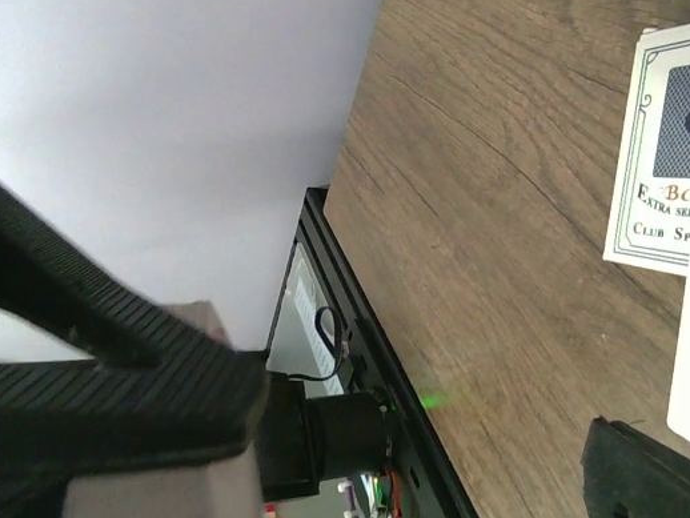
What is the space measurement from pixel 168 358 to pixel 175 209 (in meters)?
0.549

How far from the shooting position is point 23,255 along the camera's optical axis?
86mm

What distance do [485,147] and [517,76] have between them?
4.5 cm

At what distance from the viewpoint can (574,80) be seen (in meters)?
0.256

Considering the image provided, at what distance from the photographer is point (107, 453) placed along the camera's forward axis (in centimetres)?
6.2

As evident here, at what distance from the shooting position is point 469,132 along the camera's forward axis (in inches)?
13.14

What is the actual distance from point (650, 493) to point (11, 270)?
0.349 feet

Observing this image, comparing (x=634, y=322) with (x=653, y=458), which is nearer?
(x=653, y=458)

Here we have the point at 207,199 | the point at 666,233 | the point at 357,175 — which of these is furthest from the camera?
the point at 207,199

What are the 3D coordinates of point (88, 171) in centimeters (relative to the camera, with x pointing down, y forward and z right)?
(-9.0, 53.2, -26.2)

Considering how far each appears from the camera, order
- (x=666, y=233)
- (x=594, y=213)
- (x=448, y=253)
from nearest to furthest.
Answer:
(x=666, y=233)
(x=594, y=213)
(x=448, y=253)

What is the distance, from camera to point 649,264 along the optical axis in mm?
198

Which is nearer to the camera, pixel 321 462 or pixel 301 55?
pixel 321 462

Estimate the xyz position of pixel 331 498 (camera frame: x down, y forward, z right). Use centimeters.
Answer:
(24.8, 53.3, -1.4)

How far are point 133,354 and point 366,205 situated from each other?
405 mm

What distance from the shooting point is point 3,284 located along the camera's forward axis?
0.090 m

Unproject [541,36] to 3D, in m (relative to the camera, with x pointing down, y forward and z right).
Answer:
(-0.120, 0.277, 0.106)

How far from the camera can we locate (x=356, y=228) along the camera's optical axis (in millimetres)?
494

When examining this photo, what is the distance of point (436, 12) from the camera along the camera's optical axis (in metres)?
0.370

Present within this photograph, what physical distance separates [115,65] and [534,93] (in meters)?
0.382

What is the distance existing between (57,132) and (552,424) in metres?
0.494

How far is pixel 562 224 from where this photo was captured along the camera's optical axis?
262 millimetres

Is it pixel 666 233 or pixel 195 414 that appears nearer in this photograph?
pixel 195 414
